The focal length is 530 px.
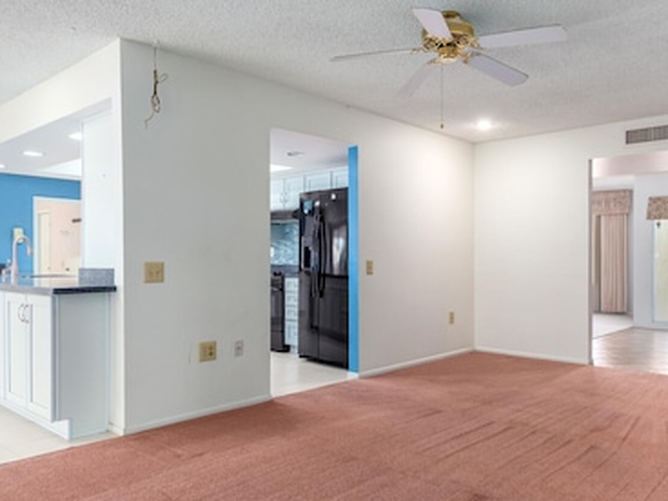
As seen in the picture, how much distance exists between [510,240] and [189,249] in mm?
3719

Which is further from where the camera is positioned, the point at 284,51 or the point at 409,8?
the point at 284,51

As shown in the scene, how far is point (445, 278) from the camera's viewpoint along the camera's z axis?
19.6 ft

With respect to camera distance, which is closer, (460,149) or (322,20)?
(322,20)

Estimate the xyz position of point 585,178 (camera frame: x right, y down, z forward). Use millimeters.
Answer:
(2689, -766, 5431)

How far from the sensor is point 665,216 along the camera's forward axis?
800cm

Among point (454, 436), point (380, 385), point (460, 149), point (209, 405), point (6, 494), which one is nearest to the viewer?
point (6, 494)

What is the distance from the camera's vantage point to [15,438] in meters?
3.60

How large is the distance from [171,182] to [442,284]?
3.24m

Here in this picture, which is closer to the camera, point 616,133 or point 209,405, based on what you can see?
point 209,405

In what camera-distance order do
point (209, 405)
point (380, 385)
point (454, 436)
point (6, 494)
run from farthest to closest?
point (380, 385), point (209, 405), point (454, 436), point (6, 494)

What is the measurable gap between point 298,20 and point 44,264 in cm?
720

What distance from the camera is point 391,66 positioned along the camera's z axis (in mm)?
3832

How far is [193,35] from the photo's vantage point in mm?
3507

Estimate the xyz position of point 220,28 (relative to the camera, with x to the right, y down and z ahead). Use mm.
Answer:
(-668, -1350, 3370)

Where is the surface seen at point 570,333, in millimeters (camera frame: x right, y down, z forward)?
(2562, 889, 5489)

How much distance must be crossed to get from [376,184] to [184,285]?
220cm

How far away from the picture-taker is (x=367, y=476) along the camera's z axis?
9.05ft

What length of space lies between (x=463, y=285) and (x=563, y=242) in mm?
1257

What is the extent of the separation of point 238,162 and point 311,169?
288 centimetres

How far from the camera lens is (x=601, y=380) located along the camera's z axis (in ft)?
15.3

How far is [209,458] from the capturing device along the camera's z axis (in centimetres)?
310

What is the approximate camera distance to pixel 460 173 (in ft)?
20.3
